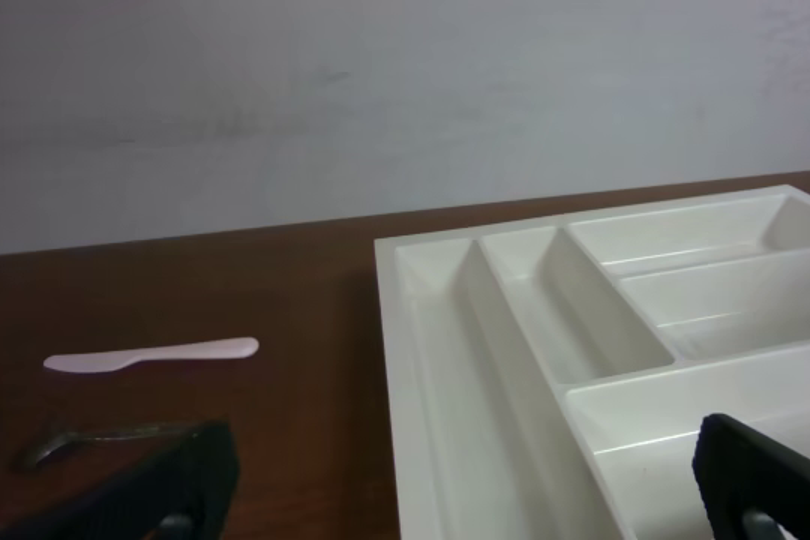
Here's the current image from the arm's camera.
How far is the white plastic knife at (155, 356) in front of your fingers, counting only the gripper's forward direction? roughly 24.7 cm
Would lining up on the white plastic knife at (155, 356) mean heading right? no
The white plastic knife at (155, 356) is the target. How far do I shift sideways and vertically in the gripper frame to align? left 25.3 cm, then down 16.0 cm
